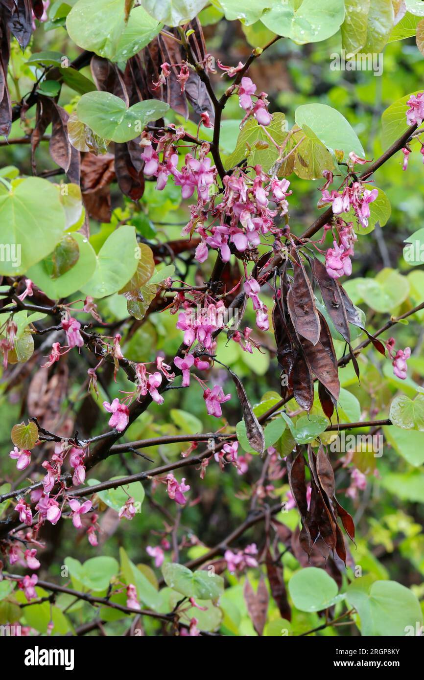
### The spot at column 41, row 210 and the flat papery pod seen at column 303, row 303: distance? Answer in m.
0.200 metres

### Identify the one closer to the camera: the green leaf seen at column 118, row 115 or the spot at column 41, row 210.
the spot at column 41, row 210

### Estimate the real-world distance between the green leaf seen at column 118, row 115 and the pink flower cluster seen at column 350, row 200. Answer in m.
0.186 metres

